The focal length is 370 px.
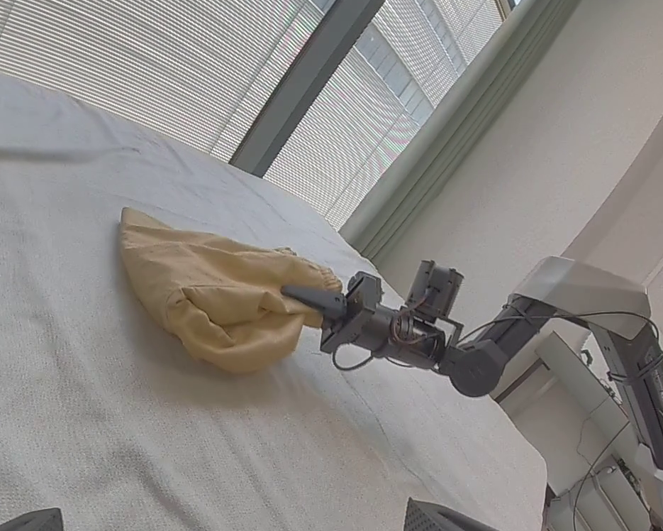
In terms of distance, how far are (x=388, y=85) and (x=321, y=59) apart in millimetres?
431

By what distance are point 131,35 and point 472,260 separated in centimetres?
191.2

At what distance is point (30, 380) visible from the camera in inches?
7.16

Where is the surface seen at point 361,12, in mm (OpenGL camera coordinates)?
(163, 989, -1355)

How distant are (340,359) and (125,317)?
33.6 centimetres

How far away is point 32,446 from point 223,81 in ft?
4.61

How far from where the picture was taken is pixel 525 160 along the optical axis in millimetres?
2046

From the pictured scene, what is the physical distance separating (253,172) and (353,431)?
1.28 meters

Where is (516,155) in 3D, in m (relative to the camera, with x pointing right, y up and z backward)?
(1.061, 0.629, -2.067)

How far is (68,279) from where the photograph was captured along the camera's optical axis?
0.28 metres

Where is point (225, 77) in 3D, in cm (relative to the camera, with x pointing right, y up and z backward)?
(-35.9, 71.6, -128.3)

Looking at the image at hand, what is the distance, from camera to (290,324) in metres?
0.38

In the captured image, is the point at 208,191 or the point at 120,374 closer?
the point at 120,374

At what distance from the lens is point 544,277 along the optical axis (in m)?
0.41

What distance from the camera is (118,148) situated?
66.3cm

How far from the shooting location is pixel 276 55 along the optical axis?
4.506ft

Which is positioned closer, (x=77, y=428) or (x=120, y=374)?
(x=77, y=428)

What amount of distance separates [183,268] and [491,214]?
204.5 centimetres

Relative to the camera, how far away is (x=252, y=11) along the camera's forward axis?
1.20 m

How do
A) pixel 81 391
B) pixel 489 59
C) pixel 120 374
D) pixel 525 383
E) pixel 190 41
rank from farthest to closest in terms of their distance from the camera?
1. pixel 525 383
2. pixel 489 59
3. pixel 190 41
4. pixel 120 374
5. pixel 81 391

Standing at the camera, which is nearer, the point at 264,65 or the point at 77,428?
the point at 77,428

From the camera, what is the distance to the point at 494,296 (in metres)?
2.03

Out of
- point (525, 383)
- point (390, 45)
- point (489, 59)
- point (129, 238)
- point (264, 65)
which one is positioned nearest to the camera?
point (129, 238)
